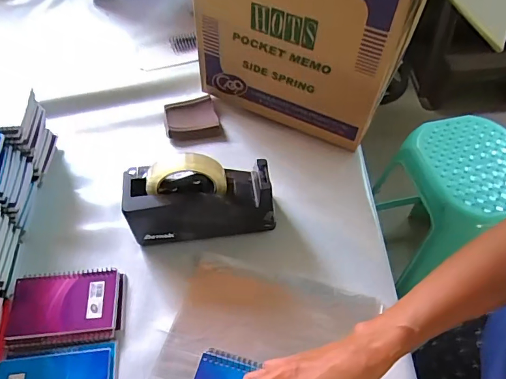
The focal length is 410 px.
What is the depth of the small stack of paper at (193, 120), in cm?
71.5
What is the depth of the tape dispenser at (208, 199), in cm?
56.5
